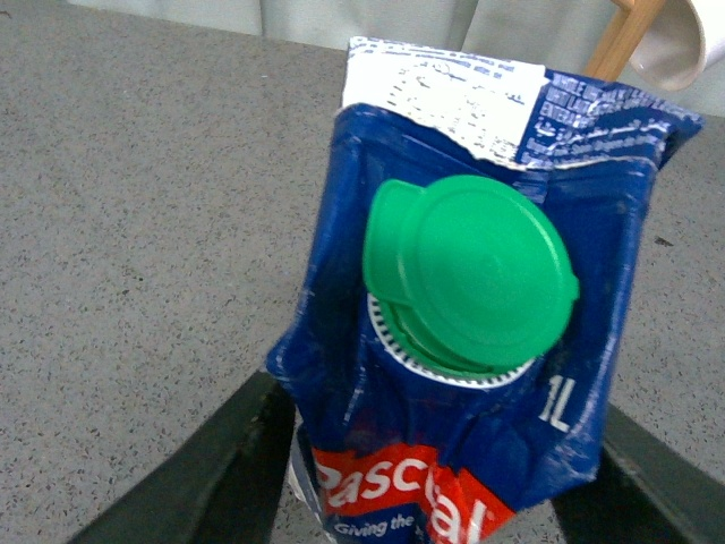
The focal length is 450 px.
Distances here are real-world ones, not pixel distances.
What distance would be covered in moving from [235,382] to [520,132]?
0.709 feet

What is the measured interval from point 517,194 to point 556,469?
0.04 meters

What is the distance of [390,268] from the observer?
0.210ft

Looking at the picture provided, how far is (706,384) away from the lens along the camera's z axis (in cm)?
28.0

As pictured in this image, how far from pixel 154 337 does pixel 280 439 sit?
0.21 m

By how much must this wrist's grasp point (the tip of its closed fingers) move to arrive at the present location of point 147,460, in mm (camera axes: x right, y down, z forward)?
(-118, 72, 123)

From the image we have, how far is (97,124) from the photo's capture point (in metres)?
0.36

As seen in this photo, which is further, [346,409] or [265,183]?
[265,183]

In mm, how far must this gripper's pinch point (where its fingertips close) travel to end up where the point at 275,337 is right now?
179

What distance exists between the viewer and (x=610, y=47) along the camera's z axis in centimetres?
27.3

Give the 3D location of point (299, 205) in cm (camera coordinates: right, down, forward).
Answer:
(-4.6, -5.4, 32.9)

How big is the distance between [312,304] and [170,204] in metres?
0.28

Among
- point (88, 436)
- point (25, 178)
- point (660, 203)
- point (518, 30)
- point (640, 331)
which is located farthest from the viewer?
point (518, 30)

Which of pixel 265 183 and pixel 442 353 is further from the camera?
pixel 265 183

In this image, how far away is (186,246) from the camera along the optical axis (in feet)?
0.98

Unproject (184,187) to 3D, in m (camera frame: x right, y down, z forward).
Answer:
(-0.130, -0.067, 0.329)

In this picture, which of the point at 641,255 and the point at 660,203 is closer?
the point at 641,255

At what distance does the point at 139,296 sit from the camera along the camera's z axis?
10.85 inches

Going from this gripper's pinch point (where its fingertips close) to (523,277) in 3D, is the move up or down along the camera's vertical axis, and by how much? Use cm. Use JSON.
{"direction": "up", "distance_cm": 1.9}

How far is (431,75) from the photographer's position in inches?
2.99

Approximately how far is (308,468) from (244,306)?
0.21 m

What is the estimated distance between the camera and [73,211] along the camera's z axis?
307 millimetres

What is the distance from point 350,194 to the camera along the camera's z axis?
0.225 feet

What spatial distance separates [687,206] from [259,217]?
13.65 inches

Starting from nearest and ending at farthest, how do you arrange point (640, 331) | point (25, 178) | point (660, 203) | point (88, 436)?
point (88, 436)
point (640, 331)
point (25, 178)
point (660, 203)

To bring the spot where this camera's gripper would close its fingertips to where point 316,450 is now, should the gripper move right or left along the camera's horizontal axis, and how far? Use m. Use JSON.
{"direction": "left", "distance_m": 0.018}

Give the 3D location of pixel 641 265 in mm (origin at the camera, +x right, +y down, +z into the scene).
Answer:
(206, -10, 330)
